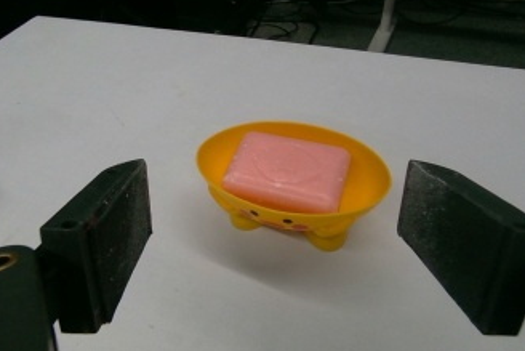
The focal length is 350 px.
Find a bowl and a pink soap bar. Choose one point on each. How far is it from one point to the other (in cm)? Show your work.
Bowl: at (322, 228), depth ≈ 21.0 cm
Pink soap bar: at (287, 172), depth ≈ 22.3 cm
Gap in the image plane ≈ 3.9 cm
Depth gap = 22.3 - 21.0 = 1.3 cm
Straight-line distance = sqrt(gap in the image plane^2 + depth gap^2) = sqrt(3.9^2 + 1.3^2) = 4.1 cm
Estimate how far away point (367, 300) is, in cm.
21.8
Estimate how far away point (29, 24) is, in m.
0.561
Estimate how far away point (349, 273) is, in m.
0.231
